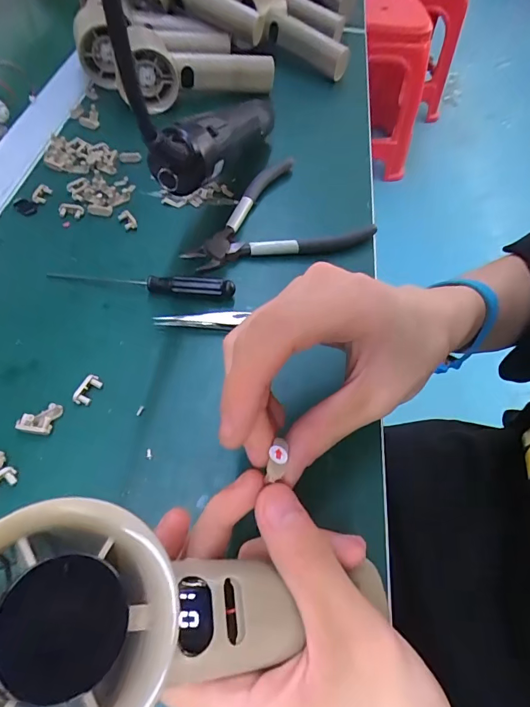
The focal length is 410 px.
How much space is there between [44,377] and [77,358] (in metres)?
0.021

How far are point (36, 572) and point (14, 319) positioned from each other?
218mm

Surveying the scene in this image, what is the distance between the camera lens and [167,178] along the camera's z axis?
24.1 centimetres

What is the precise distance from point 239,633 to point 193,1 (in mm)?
571

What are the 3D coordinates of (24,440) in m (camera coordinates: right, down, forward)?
(-0.135, 0.049, 0.228)

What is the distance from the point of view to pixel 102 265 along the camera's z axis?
302mm

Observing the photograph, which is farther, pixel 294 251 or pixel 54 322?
pixel 294 251

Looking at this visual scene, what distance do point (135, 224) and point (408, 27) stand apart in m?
1.544

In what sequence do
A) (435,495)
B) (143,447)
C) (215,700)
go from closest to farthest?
1. (215,700)
2. (143,447)
3. (435,495)

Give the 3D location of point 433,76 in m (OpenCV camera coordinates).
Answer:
(0.716, -1.178, 1.725)

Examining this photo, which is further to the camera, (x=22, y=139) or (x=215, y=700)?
(x=22, y=139)

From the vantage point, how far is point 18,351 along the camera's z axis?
0.850 feet

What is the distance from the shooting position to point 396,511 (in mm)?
358

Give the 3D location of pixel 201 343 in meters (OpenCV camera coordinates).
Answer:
(-0.042, -0.007, 0.271)

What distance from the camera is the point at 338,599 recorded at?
0.139 metres

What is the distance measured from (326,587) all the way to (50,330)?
9.09 inches

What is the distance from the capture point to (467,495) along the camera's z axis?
0.354m

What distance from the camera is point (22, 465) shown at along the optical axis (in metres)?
0.222

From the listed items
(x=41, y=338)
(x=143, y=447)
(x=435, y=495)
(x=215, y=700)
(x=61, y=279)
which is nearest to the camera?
(x=215, y=700)

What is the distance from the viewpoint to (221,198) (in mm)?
350

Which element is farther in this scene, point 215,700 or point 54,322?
point 54,322

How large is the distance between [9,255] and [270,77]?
0.317 metres

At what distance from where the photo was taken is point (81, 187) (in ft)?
1.100
